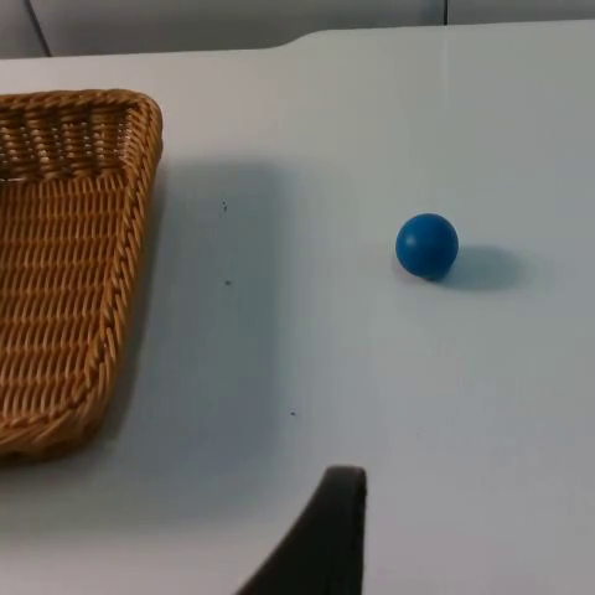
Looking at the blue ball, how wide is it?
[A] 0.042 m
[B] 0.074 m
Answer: [A] 0.042 m
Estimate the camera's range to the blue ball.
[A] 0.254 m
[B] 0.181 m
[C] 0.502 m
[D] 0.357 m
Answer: [C] 0.502 m
